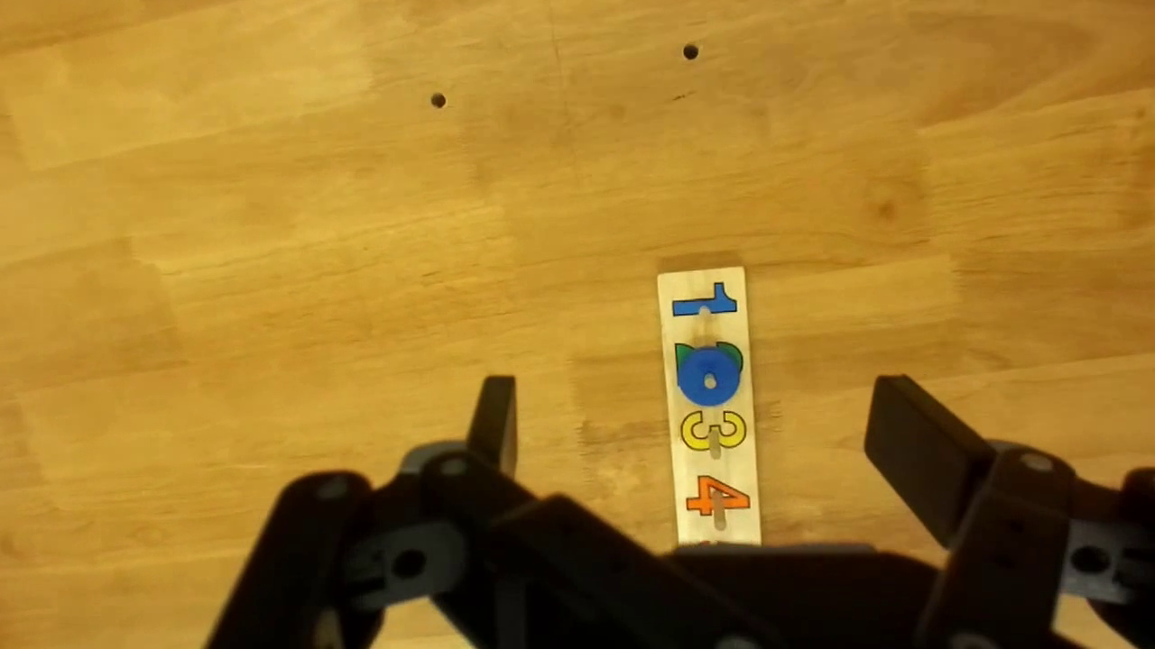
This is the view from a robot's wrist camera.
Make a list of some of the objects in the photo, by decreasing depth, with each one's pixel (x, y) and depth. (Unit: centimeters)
- wooden number peg board: [706, 338]; 42.2 cm
- blue ring: [691, 374]; 41.9 cm

